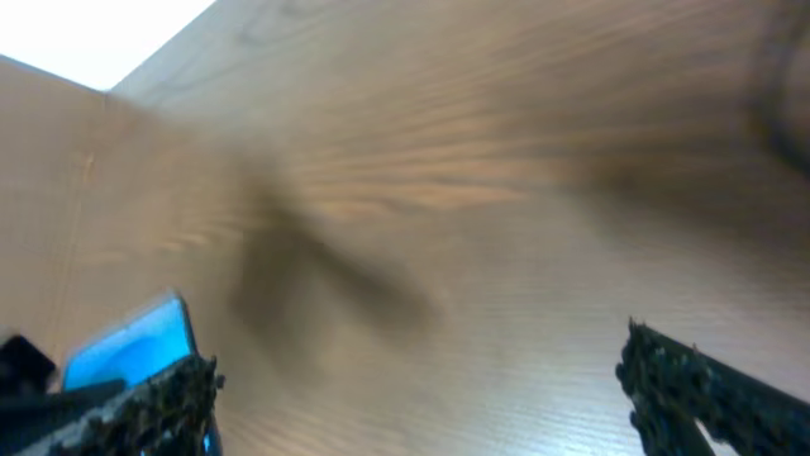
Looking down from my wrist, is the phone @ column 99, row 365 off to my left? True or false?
True

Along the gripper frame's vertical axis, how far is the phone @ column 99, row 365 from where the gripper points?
9.9 cm down

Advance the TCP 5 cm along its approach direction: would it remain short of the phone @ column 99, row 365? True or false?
True

